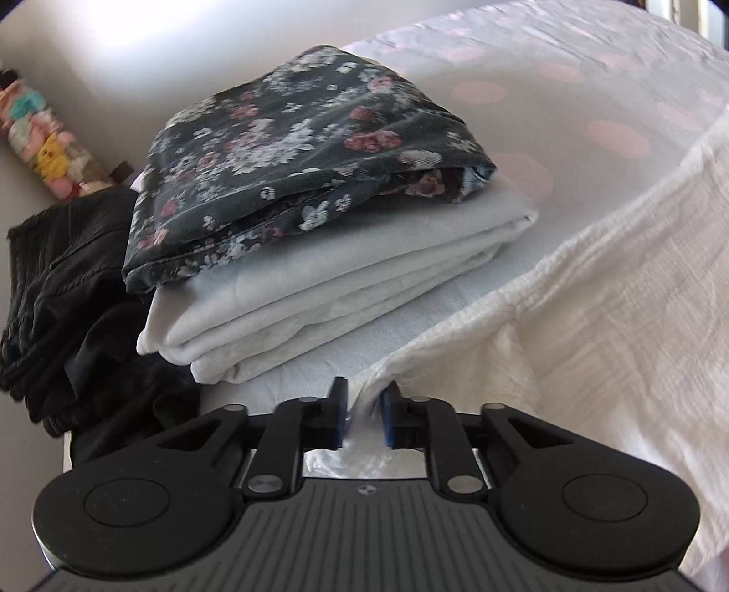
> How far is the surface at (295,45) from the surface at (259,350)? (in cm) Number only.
158.7
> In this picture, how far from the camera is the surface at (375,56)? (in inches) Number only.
22.0
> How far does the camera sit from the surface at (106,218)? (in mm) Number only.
255
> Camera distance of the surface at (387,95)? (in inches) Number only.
8.1
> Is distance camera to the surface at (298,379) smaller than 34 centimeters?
yes
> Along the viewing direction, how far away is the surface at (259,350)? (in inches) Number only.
8.8
